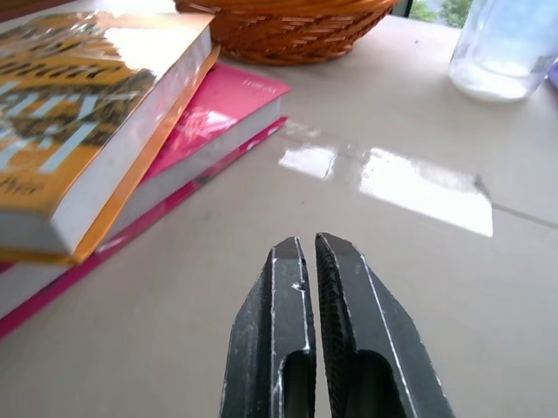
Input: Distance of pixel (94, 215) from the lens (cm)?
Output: 13.5 centimetres from the camera.
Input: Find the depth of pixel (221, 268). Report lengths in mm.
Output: About 163 millimetres from the camera.
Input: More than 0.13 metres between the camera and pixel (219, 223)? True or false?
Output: True.
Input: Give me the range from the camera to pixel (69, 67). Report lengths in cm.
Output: It's 19.6 centimetres away.
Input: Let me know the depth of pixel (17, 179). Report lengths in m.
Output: Somewhere near 0.122 metres.
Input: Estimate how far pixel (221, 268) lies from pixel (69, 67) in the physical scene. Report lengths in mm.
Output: Just about 149 millimetres.
